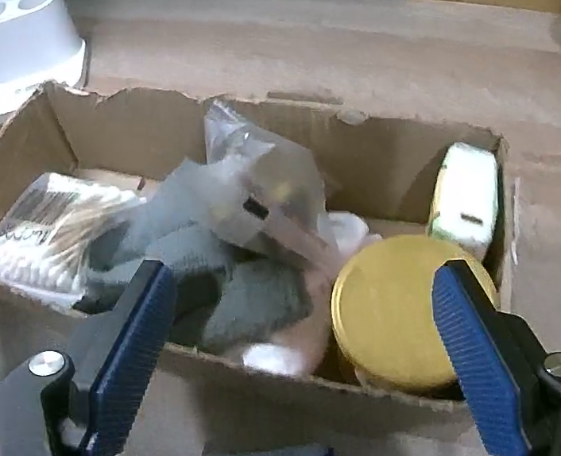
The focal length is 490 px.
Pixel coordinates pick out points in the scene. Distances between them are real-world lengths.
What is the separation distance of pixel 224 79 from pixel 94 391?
31.7 cm

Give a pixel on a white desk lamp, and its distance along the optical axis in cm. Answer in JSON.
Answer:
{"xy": [27, 54], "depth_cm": 35.5}

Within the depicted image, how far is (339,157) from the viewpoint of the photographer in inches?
9.16

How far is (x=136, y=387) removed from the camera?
0.091m

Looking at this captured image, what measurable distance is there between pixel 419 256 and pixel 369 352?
39 mm

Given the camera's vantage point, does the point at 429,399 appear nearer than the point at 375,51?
Yes

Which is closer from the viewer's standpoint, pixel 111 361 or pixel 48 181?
pixel 111 361

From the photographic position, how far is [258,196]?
0.181 metres

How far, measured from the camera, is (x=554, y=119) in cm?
29.4

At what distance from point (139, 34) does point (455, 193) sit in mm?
351

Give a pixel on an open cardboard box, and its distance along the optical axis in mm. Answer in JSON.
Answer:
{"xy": [118, 126], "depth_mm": 265}

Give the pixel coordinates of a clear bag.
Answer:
(261,175)

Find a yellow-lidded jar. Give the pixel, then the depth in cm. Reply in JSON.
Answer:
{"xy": [401, 318], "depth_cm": 15.7}

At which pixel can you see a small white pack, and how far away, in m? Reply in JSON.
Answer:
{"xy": [466, 202], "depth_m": 0.175}

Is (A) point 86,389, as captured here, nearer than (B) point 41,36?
Yes

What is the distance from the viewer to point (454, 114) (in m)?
0.310

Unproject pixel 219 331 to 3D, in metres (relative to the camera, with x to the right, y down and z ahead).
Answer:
(-0.024, 0.041, 0.191)

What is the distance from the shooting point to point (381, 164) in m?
0.228

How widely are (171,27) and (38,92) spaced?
199 millimetres

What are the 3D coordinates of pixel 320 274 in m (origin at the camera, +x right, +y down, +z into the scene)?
(0.015, 0.018, 0.190)

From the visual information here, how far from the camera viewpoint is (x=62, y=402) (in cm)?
7.5

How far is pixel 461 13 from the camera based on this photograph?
38.7cm
